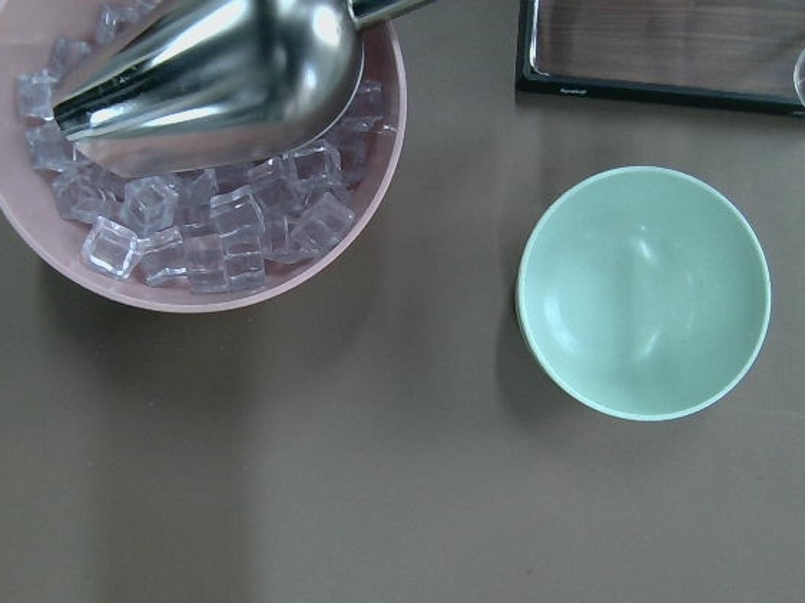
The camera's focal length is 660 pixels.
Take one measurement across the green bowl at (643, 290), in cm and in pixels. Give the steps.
Physical span: about 13.4 cm
Edges: (555, 204), (735, 384)
Span in pixels = sqrt((735 - 555)^2 + (384 - 204)^2) = 255 px
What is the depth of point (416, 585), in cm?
38.9
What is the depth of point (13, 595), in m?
0.38
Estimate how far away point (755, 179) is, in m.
0.41
